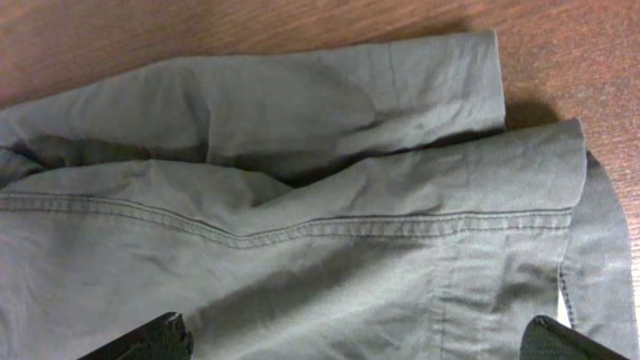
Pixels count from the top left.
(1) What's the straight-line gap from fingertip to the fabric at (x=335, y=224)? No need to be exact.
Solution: 8 centimetres
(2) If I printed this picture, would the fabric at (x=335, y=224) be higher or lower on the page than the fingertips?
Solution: higher
